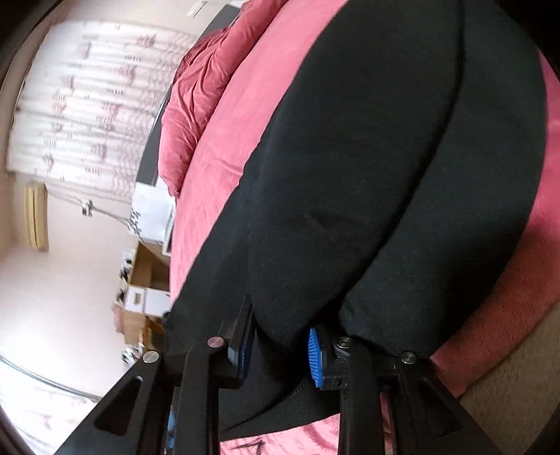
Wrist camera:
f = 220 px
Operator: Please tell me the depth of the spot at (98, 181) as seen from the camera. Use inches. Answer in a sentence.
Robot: That's 53.7 inches.
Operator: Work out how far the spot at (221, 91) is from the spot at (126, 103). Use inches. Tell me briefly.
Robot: Around 42.1 inches, point to point.
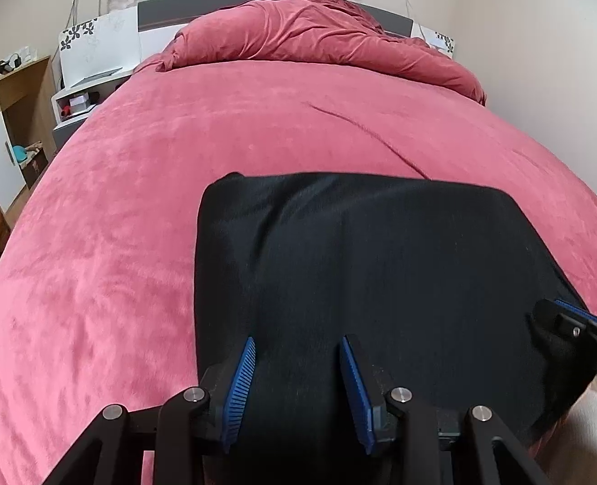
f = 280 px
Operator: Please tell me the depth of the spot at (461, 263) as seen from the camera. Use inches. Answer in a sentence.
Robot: That's 7.2 inches.
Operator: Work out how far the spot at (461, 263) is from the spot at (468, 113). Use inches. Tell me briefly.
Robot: Around 33.2 inches, point to point.
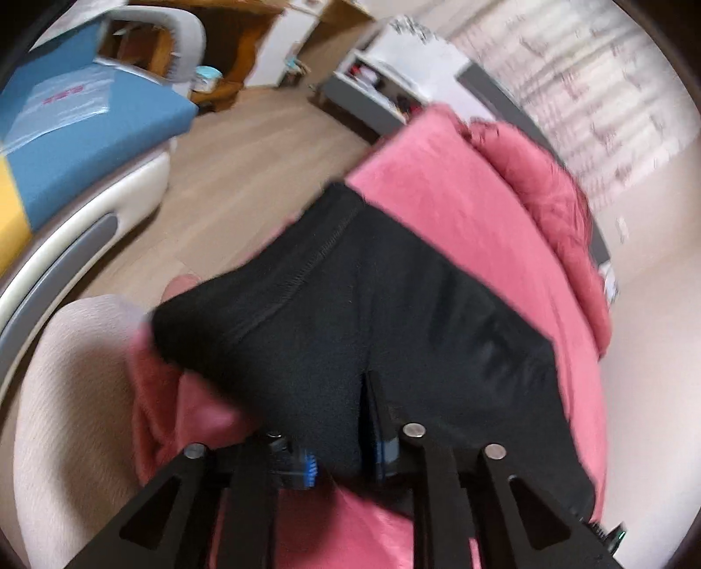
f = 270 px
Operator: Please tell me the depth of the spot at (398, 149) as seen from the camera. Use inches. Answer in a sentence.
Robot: That's 14.1 inches.
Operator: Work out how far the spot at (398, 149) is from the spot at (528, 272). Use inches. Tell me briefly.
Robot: Around 14.2 inches, point to point.
